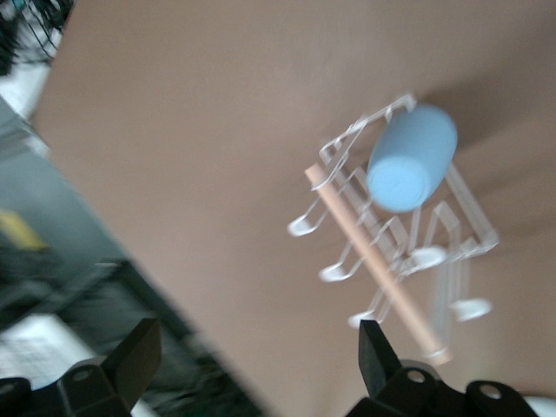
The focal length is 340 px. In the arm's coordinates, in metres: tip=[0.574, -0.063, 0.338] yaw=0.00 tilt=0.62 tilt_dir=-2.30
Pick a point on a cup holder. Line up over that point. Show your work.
Cup holder: pixel (474, 222)
Going straight down, the gripper lands at: (387, 134)
Offset right in the picture ≈ 0.127 m
Offset up in the picture ≈ -0.106 m
Picture right, in the arm's axes = (cos(yaw), sin(yaw)) = (cos(0.00), sin(0.00)) = (1.000, 0.000)
Picture up, in the arm's axes = (-sin(yaw), cos(yaw)) = (0.000, 1.000)
Move = offset right × picture right + offset up × picture up = 0.127 × (1.000, 0.000) + (-0.106) × (0.000, 1.000) = (0.127, -0.106) m
Target = tip + move = (0.574, -0.063) + (0.127, -0.106) = (0.701, -0.169) m
Length of the move = √(0.127² + (-0.106)²) = 0.165 m
Lined up before the move (within 0.02 m)? 0.165 ≥ 0.02, so no
